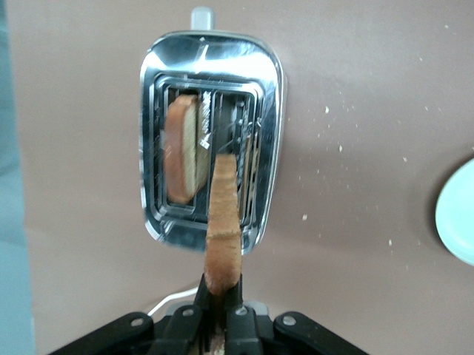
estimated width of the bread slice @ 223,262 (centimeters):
1.6
